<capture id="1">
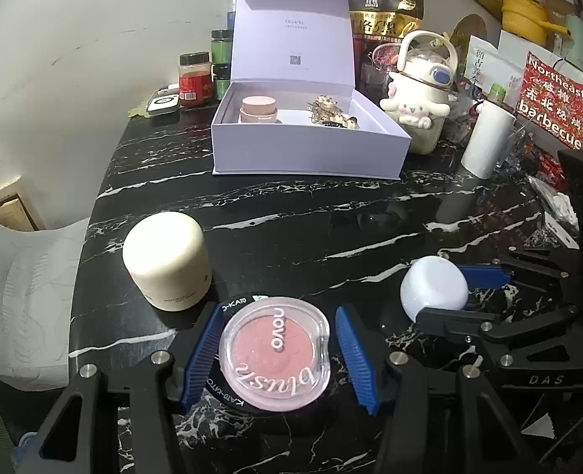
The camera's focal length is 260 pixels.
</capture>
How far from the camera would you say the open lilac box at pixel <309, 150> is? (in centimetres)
26.1 centimeters.
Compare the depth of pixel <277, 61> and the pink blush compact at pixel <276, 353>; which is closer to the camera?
The pink blush compact at pixel <276, 353>.
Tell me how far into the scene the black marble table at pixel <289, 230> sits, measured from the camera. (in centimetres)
22.1 centimeters.
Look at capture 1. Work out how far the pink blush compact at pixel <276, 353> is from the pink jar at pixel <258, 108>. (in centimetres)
33.3 centimeters.
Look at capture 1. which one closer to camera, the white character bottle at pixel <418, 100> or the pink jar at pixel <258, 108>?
The white character bottle.
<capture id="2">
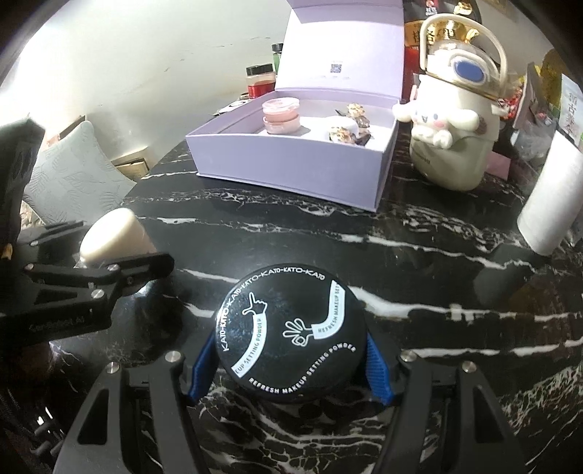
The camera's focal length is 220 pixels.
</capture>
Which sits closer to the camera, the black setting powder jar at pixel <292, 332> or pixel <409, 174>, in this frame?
The black setting powder jar at pixel <292, 332>.
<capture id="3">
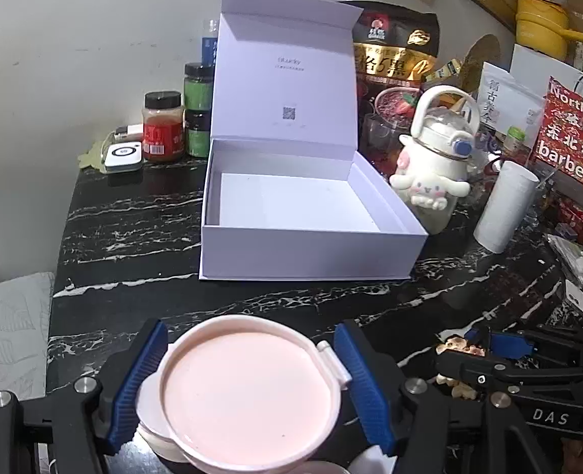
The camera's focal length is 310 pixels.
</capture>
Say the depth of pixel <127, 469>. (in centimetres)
13.2 centimeters.
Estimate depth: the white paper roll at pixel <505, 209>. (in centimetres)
38.1 centimeters.
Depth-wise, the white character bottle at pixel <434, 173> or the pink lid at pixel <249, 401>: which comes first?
The pink lid.
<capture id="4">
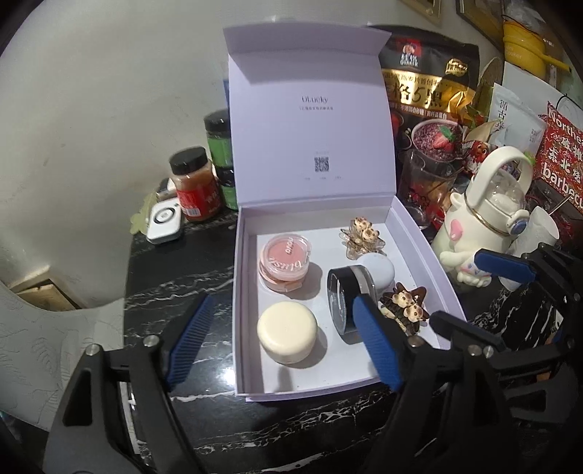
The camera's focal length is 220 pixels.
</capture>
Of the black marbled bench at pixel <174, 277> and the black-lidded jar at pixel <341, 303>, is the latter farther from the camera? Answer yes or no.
No.
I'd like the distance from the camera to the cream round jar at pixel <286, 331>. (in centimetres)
17.6 centimeters.
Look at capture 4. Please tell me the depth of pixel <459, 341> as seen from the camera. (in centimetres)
8.0 centimeters.
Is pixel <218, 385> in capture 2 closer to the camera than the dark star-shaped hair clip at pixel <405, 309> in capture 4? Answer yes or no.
Yes.
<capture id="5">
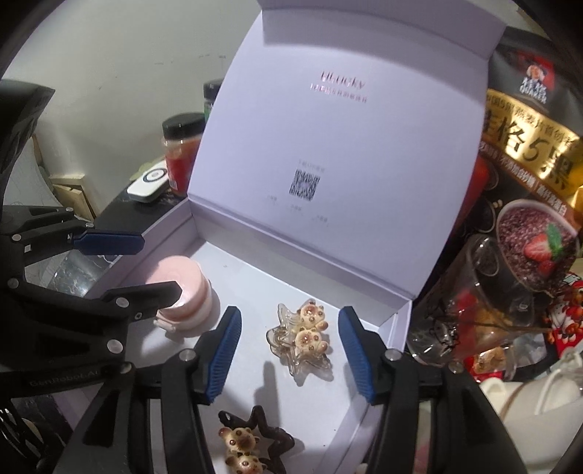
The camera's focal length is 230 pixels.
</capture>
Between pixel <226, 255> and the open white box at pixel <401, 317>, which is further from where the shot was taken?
Pixel <226, 255>.
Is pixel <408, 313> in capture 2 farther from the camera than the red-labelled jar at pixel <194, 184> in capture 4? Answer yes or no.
No.
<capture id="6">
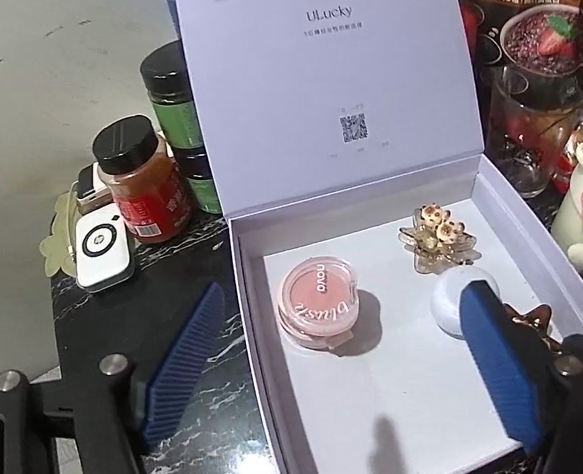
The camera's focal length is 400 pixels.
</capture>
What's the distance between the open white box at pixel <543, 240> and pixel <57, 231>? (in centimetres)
48.3 centimeters.
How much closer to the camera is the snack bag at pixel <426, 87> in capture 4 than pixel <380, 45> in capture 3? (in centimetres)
22.2 centimeters.
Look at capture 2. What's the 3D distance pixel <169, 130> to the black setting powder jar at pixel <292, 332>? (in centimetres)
85.7 centimeters.
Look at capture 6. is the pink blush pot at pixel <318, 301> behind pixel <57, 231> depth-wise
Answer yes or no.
No.
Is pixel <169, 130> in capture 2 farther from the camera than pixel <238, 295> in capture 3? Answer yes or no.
Yes.
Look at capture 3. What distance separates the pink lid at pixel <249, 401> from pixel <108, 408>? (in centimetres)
4.2 centimeters.
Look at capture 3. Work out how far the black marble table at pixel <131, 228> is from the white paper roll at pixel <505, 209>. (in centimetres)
50.6 centimeters.
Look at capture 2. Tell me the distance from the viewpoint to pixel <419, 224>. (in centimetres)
17.2 centimeters.
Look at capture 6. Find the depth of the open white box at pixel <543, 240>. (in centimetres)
25.3 centimeters.
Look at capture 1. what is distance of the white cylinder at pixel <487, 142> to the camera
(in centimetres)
31.3 centimeters.
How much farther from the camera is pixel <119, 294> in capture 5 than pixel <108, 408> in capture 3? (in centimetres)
2.5 centimeters.
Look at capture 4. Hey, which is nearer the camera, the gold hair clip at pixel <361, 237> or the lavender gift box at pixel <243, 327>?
The lavender gift box.
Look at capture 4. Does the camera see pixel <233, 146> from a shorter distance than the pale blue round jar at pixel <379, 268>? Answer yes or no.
No.
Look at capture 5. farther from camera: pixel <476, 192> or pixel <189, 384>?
Pixel <476, 192>.
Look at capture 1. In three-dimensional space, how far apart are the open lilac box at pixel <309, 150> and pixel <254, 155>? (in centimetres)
5.8 centimeters.
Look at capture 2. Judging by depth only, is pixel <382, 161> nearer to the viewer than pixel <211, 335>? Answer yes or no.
No.
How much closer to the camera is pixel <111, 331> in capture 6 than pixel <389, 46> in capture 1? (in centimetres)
6.6 centimeters.
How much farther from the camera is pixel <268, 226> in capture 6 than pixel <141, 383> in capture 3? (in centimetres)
24.1 centimeters.
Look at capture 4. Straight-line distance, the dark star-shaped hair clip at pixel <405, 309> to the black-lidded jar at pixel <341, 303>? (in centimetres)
7.0 centimeters.
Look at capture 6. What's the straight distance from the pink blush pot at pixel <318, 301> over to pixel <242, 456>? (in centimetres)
12.6 centimeters.
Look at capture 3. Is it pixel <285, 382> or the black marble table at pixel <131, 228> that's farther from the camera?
The black marble table at pixel <131, 228>.
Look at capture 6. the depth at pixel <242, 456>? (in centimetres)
24.9 centimeters.
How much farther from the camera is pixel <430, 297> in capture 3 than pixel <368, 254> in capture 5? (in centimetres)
15.7 centimeters.
